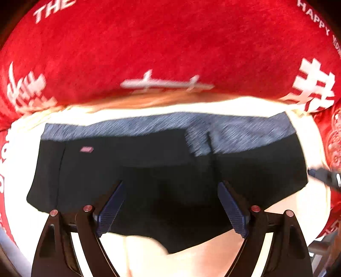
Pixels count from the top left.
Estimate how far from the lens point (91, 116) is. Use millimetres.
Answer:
215 mm
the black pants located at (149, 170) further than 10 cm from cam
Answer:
yes
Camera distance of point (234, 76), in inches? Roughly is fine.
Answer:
7 in
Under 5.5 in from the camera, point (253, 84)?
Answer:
no
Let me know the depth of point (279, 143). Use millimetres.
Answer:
197 mm
